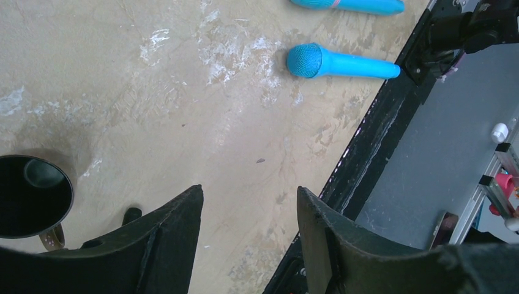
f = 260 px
Which way should the end effector shift to line up with the mug located at (37, 185), left or right?
=> left
What is the remaining forward travel for the fingers to reach the mug located at (37, 185) in inches? Leave out the unit.
=> 2.8
